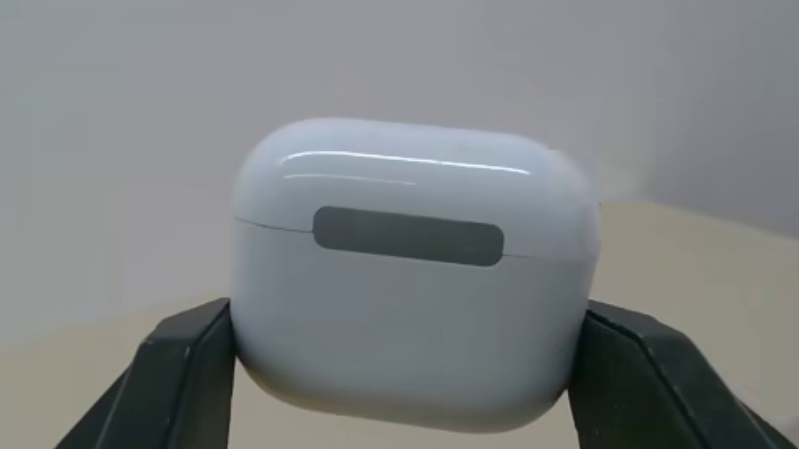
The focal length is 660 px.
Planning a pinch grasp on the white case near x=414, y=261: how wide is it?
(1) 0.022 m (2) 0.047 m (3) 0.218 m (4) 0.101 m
(2) 0.047 m
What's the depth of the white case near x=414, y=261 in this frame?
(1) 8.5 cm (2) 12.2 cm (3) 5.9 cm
(1) 8.5 cm
